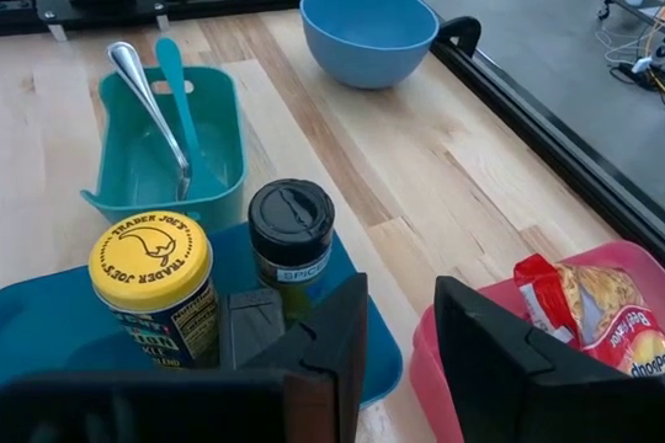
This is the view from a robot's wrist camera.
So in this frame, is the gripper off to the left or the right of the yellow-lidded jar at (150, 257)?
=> right
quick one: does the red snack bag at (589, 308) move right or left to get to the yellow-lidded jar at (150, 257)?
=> left
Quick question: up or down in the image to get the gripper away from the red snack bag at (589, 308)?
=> up
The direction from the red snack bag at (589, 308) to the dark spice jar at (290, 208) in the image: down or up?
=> up
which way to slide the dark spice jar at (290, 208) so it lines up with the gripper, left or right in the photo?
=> right
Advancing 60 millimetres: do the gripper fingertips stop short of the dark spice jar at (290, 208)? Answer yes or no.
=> yes
